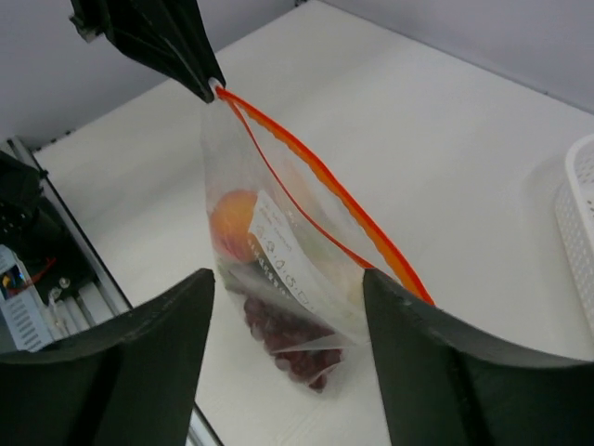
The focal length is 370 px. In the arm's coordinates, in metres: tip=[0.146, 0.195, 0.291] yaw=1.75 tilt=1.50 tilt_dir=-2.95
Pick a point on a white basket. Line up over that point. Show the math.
White basket: at (574, 202)
Spot straight below the gripper: (316, 404)
Error right in the image ≈ 0.292 m
Error up in the image ≈ 0.181 m
Image right, in the arm's axes = (cos(yaw), sin(yaw)) = (cos(1.75), sin(1.75)) = (-0.178, 0.984)
Image up, in the arm's axes = (-sin(yaw), cos(yaw)) = (-0.984, -0.178)
Move = error right × image right + error up × image up = 0.292 × (-0.178, 0.984) + 0.181 × (-0.984, -0.178) = (-0.230, 0.255) m
New position = tip + move = (0.146, 0.195) + (-0.230, 0.255) = (-0.084, 0.450) m
Distance to move = √((-0.230)² + 0.255²) = 0.343 m
Lined up before moving (within 0.02 m)? 0.343 ≥ 0.02, so no
